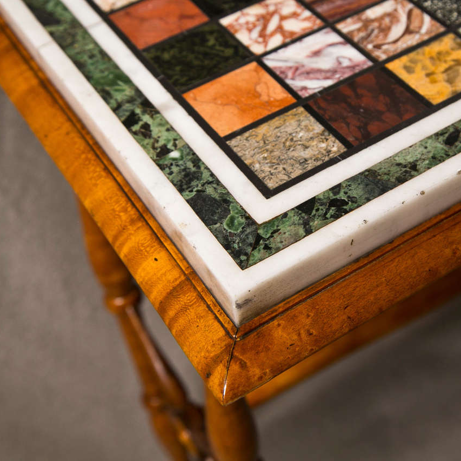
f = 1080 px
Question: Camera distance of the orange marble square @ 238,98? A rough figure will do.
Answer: 540 millimeters

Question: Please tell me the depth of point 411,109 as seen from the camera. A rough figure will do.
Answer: 530 millimeters

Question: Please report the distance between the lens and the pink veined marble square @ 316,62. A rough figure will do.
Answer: 553 millimeters

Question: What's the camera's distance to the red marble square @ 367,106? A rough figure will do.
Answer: 532 millimeters

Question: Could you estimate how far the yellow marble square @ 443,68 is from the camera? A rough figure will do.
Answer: 547 millimeters

